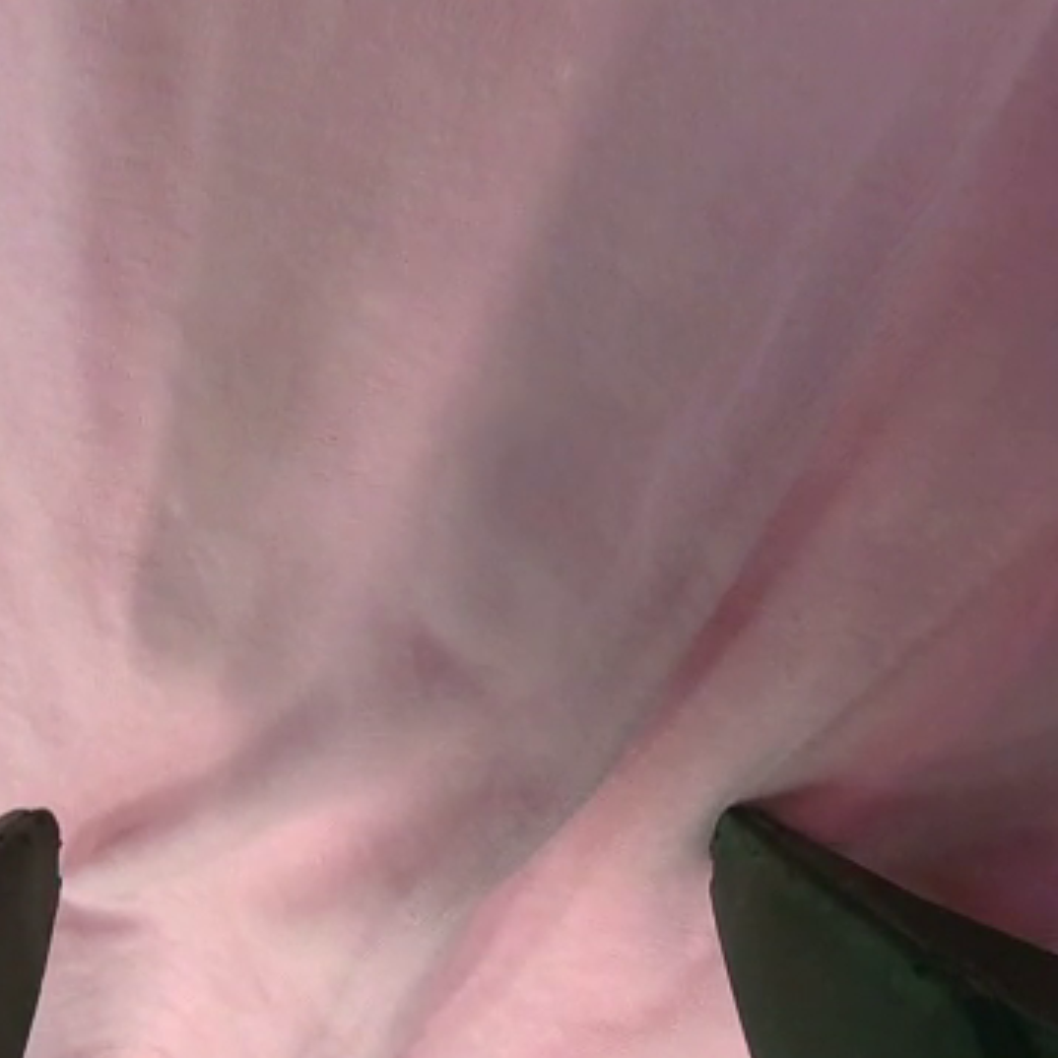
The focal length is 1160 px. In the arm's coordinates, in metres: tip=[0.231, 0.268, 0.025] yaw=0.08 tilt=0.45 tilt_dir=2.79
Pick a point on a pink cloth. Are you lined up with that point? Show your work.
Pink cloth: pixel (497, 424)
Where the gripper would land: (411, 791)
Gap right in the image ~ 0.008 m
Gap up in the image ~ 0.054 m
Image right, in the arm's axes = (cos(yaw), sin(yaw)) = (cos(0.08), sin(0.08)) = (0.997, 0.080)
Image up, in the arm's axes = (-sin(yaw), cos(yaw)) = (-0.080, 0.997)
Move = gap right * image right + gap up * image up = 0.008 * (0.997, 0.080) + 0.054 * (-0.080, 0.997) = (0.004, 0.054) m
New position = tip + move = (0.231, 0.268) + (0.004, 0.054) = (0.235, 0.322) m
Distance to move = sqrt(0.004**2 + 0.054**2) = 0.054 m
Lined up (within 0.02 m)? 0.054 >= 0.02, so no
